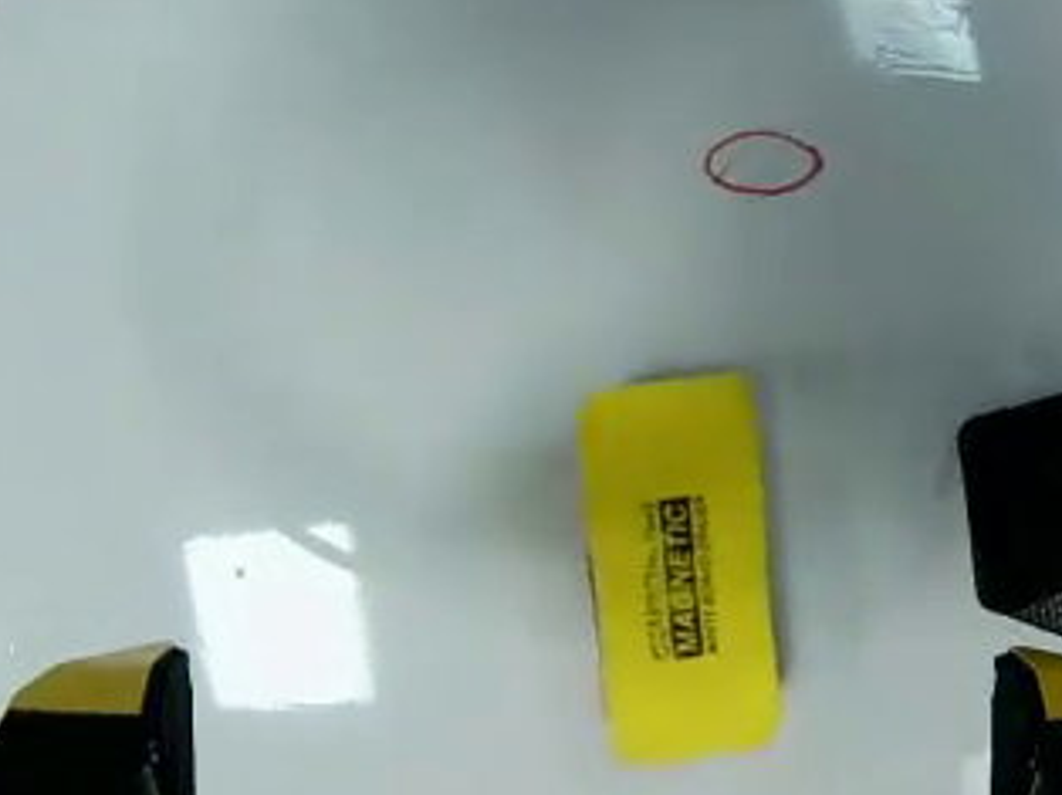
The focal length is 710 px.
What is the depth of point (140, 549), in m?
0.201
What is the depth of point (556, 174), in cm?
22.6
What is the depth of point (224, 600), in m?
0.202
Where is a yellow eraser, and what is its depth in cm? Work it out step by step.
Pixel: (667, 448)
Opposite edges: (594, 577), (766, 563)
Apparent size = √((766 − 594)² + (577 − 563)²) = 173 px
True size ≈ 4.8 cm
Distance = focal length × true size ÷ apparent size = 710 × 4.8 ÷ 173 = 19.7 cm
